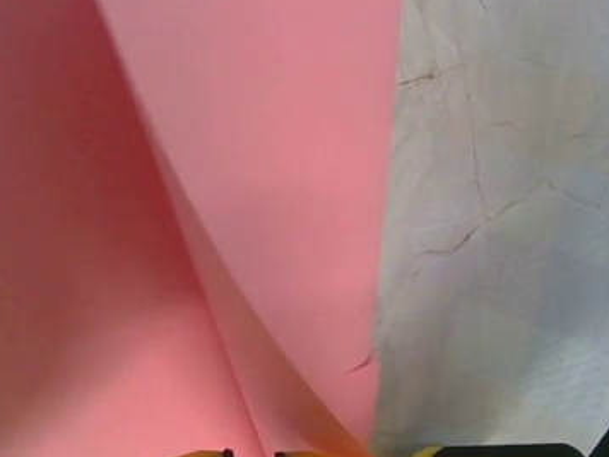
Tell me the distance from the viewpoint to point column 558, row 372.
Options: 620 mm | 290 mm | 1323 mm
290 mm
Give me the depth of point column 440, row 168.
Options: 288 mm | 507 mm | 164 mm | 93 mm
164 mm
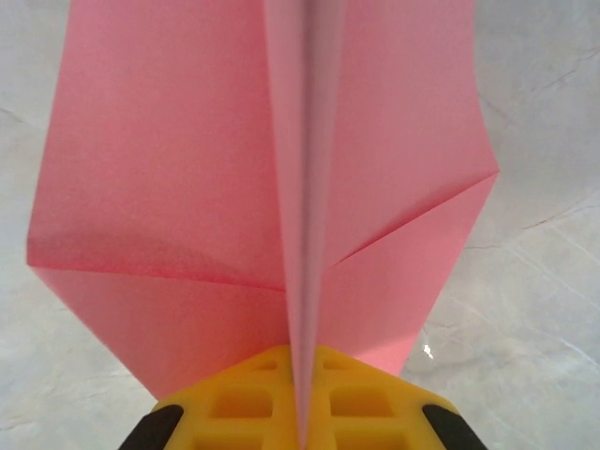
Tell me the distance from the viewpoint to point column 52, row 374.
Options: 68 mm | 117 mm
117 mm
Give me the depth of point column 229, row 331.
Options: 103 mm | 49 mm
103 mm
